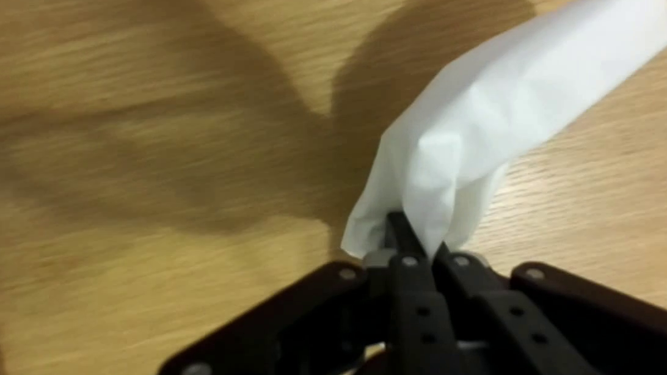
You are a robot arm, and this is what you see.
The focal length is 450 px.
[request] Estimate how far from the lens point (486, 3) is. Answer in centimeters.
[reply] 17.1 cm
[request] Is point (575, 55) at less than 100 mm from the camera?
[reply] no
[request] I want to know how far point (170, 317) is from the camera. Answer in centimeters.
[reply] 20.0 cm
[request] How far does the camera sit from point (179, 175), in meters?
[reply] 0.181 m
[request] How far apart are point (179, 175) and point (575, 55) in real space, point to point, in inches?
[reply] 5.7 in
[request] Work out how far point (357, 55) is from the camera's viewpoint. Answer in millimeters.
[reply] 173 mm
